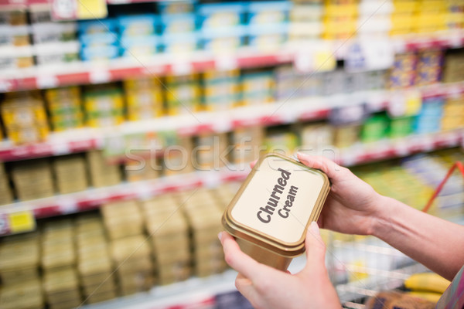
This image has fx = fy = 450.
<question>gripper aperture needed for the cream container? Give it in mm. No need to be exact.</question>
<answer>96 millimetres</answer>
